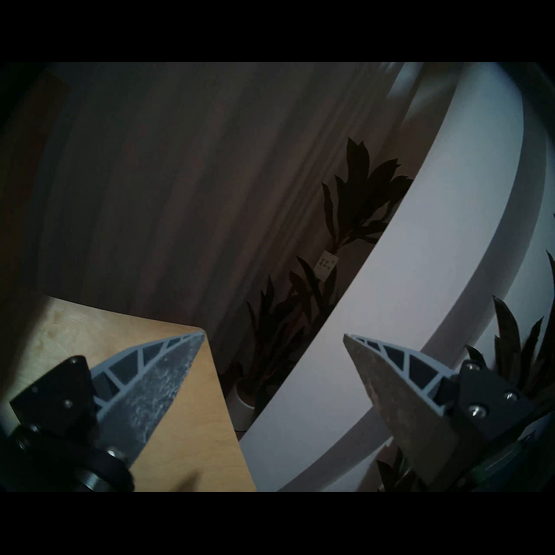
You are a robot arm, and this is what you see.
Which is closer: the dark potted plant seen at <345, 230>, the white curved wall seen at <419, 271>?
white curved wall

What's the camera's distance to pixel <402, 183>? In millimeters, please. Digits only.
833

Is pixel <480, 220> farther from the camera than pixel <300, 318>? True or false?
false

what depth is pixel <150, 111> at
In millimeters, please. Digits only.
656

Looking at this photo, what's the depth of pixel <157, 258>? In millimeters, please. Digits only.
908

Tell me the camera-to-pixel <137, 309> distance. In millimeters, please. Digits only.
965

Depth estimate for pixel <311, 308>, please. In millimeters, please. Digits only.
974

